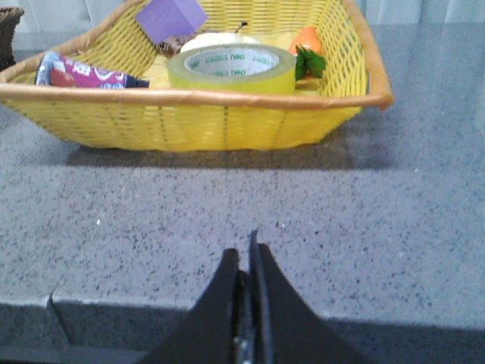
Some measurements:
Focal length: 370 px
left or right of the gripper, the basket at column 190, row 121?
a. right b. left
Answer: b.
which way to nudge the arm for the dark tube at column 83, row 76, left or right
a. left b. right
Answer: a.
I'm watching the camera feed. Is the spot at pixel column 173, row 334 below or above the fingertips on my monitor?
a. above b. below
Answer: b.
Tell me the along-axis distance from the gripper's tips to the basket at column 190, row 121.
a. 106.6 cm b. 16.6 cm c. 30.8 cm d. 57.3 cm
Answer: b.
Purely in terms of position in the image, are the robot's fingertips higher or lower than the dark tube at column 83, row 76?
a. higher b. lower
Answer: b.
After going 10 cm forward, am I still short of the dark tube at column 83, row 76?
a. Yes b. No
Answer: a.
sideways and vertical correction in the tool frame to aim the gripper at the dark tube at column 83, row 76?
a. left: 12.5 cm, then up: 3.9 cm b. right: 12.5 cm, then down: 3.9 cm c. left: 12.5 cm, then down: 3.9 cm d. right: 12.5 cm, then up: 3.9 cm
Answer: a.
